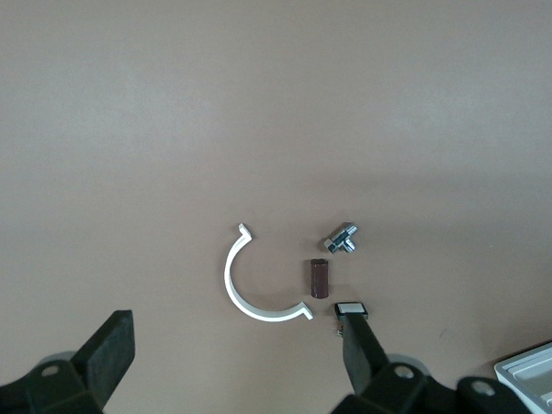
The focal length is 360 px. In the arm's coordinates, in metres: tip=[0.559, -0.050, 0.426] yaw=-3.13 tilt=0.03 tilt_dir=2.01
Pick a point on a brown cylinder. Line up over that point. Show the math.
Brown cylinder: pixel (318, 264)
Going straight down, the gripper lands at: (251, 205)
Gap right in the picture ≈ 0.109 m
Gap up in the picture ≈ -0.099 m
Picture right, in the arm's axes = (cos(yaw), sin(yaw)) = (cos(-3.13), sin(-3.13)) = (-1.000, -0.012)
Picture up, in the arm's axes = (-sin(yaw), cos(yaw)) = (0.012, -1.000)
Move = gap right * picture right + gap up * picture up = 0.109 * (-1.000, -0.012) + (-0.099) * (0.012, -1.000) = (-0.110, 0.098) m
Target = tip + move = (0.559, -0.050) + (-0.110, 0.098) = (0.449, 0.048) m
Distance to move = sqrt((-0.110)^2 + 0.098^2) = 0.147 m
Already lined up (within 0.02 m)? 0.147 >= 0.02, so no
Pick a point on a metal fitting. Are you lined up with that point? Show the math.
Metal fitting: pixel (341, 240)
Going straight down, the gripper lands at: (251, 205)
Gap right in the picture ≈ 0.146 m
Gap up in the picture ≈ -0.058 m
Picture right, in the arm's axes = (cos(yaw), sin(yaw)) = (cos(-3.13), sin(-3.13)) = (-1.000, -0.012)
Picture up, in the arm's axes = (-sin(yaw), cos(yaw)) = (0.012, -1.000)
Move = gap right * picture right + gap up * picture up = 0.146 * (-1.000, -0.012) + (-0.058) * (0.012, -1.000) = (-0.147, 0.056) m
Target = tip + move = (0.559, -0.050) + (-0.147, 0.056) = (0.412, 0.006) m
Distance to move = sqrt((-0.147)^2 + 0.056^2) = 0.157 m
Lined up (within 0.02 m)? 0.157 >= 0.02, so no
